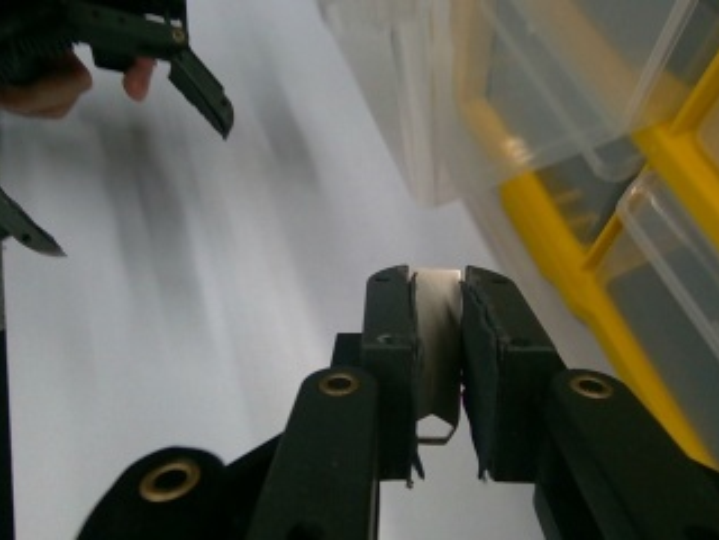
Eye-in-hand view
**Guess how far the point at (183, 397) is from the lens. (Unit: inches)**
It's about 10.1 inches away.

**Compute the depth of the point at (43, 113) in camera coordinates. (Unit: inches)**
11.0 inches from the camera.

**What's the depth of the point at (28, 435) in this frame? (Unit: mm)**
258 millimetres from the camera.

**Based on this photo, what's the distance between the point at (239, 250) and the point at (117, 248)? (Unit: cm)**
Around 7.6 centimetres, point to point.

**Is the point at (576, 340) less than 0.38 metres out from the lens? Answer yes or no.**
Yes

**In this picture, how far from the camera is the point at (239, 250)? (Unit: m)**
The camera is 0.291 metres from the point at (239, 250).

